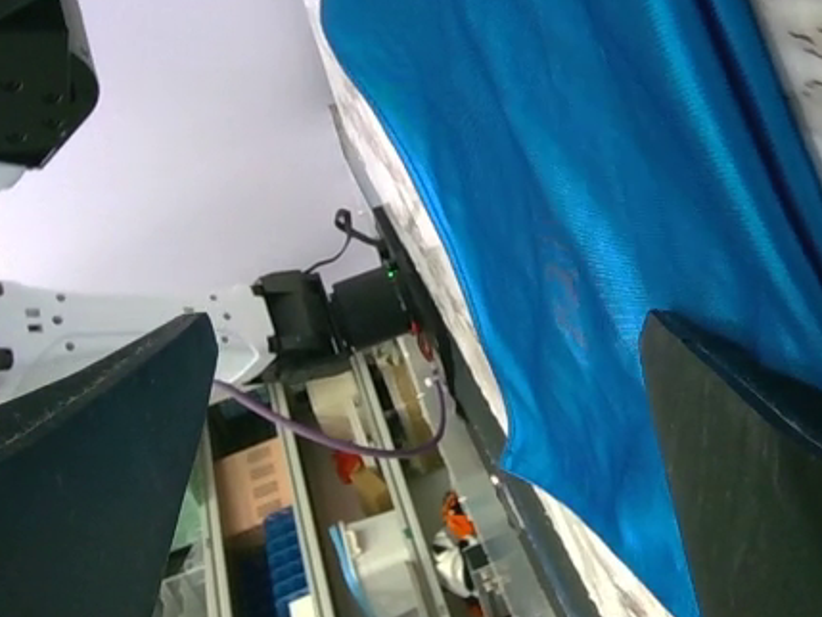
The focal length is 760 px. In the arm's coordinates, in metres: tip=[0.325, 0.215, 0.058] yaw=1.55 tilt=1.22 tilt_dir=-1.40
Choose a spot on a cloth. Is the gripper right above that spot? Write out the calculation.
Cloth: at (537, 18)
Where the gripper would land: (610, 261)
Gap right in the image ≈ -0.043 m
Gap up in the image ≈ 0.029 m
Image right, in the arm's axes = (cos(yaw), sin(yaw)) = (cos(1.55), sin(1.55)) = (0.021, 1.000)
Image up, in the arm's axes = (-sin(yaw), cos(yaw)) = (-1.000, 0.021)
Move = gap right × image right + gap up × image up = -0.043 × (0.021, 1.000) + 0.029 × (-1.000, 0.021) = (-0.030, -0.042) m
Target = tip + move = (0.325, 0.215) + (-0.030, -0.042) = (0.295, 0.173) m
Distance to move = √((-0.030)² + (-0.042)²) = 0.052 m
Lined up (within 0.02 m)? 0.052 ≥ 0.02, so no
